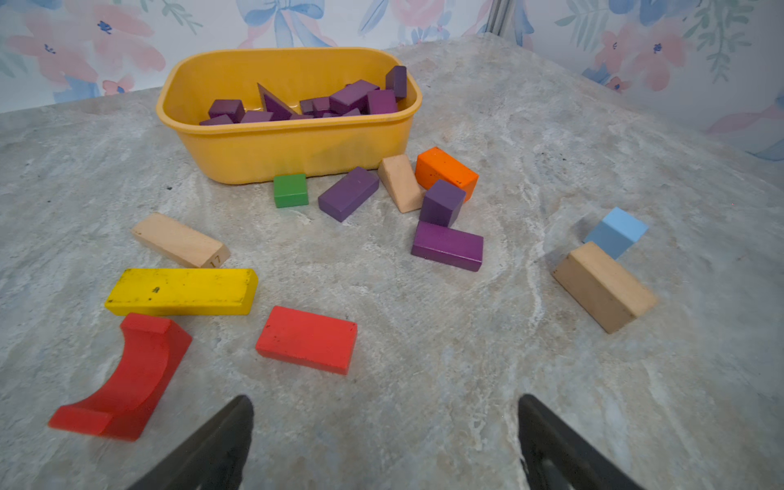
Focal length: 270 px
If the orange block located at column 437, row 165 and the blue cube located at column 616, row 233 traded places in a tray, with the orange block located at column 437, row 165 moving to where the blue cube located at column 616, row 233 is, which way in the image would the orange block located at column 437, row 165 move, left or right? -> right
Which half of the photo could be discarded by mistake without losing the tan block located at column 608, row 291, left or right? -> left
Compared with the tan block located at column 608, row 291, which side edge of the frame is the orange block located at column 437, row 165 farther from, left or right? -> right
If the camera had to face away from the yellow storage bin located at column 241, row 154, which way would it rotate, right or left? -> right
